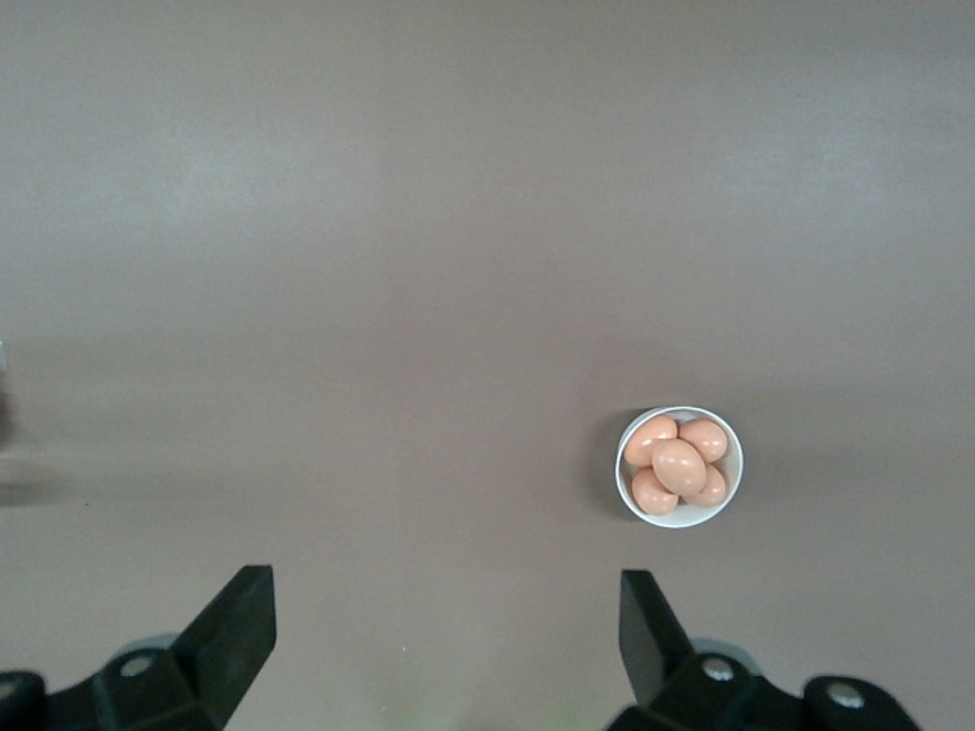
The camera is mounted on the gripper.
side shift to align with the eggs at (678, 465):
Right 18.0 centimetres
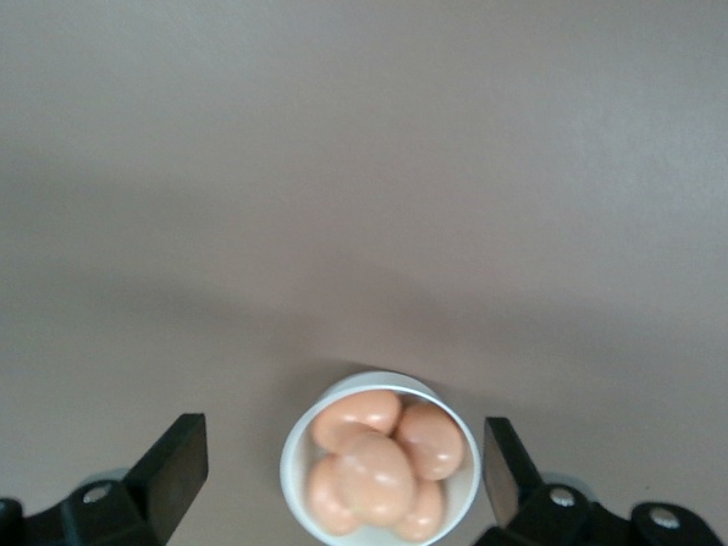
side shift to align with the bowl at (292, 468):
Left 4.3 centimetres
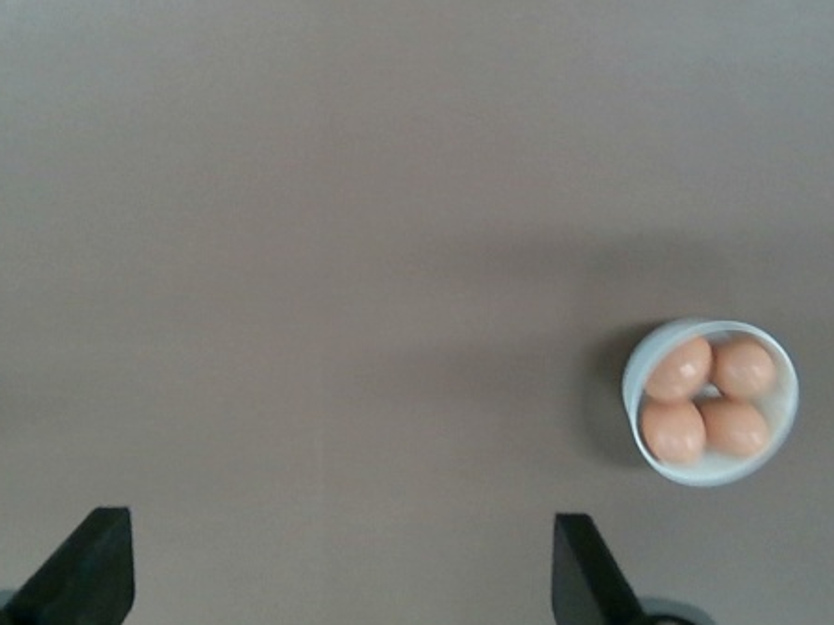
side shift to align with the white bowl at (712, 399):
Right 24.2 centimetres
